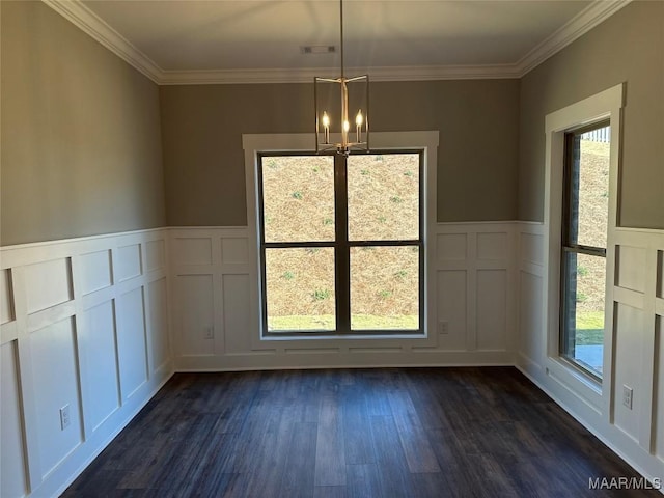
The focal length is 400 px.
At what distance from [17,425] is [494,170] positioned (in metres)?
3.79

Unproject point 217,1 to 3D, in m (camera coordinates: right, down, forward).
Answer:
(-0.68, -1.47, 2.36)

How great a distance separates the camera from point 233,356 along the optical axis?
3789 mm

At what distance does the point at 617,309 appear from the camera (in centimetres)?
240

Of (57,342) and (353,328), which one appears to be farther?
(353,328)

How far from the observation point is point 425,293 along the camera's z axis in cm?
377

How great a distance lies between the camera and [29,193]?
77.5 inches

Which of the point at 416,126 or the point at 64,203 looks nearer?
the point at 64,203

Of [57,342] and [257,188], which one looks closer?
[57,342]

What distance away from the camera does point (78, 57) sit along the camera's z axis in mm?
2422

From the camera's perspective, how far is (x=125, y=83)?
2.98 meters

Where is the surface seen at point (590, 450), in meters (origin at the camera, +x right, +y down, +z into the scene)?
(1.59, 1.24, 2.45)

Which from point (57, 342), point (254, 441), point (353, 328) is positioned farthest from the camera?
point (353, 328)

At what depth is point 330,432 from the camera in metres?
2.71

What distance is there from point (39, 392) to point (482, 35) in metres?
3.54

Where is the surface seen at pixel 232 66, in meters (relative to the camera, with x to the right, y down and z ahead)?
(-0.85, -1.56, 3.41)

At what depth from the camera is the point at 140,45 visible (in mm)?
2930

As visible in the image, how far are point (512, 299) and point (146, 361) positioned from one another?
327cm

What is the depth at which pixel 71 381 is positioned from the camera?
7.43 ft

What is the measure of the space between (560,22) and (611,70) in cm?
55

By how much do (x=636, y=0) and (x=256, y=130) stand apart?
2772 millimetres

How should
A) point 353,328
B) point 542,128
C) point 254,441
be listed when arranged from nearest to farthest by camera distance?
1. point 254,441
2. point 542,128
3. point 353,328

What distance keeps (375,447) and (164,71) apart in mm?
3419
